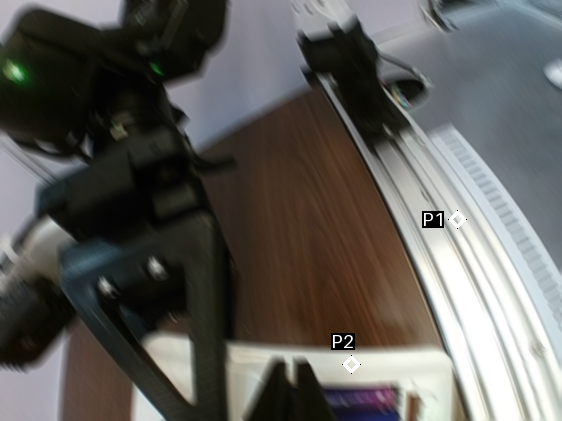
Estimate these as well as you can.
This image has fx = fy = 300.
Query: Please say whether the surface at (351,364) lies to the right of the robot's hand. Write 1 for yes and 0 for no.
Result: 1
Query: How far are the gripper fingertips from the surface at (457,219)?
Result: roughly 26 cm
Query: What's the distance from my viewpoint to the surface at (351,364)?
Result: roughly 10 cm
